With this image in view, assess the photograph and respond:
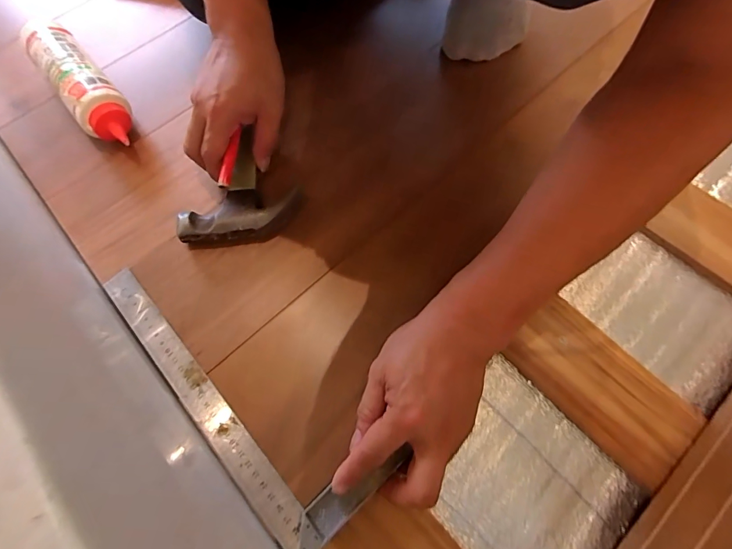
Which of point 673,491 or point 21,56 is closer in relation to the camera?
point 673,491

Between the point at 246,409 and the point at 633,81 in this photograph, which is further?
the point at 246,409

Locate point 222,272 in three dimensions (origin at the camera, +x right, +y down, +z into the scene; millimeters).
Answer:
(-142, -2, 392)

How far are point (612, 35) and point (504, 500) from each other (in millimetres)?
559

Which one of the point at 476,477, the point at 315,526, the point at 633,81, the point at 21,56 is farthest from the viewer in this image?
the point at 21,56

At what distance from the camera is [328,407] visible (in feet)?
1.148

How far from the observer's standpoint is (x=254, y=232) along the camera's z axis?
1.292ft

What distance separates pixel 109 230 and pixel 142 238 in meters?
0.039

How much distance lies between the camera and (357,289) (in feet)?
1.277

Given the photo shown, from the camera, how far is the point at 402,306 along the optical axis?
383 mm

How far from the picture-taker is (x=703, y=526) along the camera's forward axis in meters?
0.305

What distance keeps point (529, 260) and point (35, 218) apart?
474 mm

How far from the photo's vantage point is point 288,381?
0.354 meters

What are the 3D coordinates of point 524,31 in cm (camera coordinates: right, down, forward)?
(19.3, -30.0, 50.9)

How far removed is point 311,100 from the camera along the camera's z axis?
47.1 cm

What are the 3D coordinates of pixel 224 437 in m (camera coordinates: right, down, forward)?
(-0.118, 0.133, 0.335)

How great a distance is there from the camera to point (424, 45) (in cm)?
52.0

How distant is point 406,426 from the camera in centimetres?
29.7

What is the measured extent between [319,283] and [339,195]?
0.333 feet

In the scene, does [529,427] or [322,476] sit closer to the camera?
[322,476]

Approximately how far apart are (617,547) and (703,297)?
242 millimetres

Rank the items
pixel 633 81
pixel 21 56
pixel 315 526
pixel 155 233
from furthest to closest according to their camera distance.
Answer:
pixel 21 56 → pixel 155 233 → pixel 315 526 → pixel 633 81

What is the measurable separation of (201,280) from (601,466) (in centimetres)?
38.7
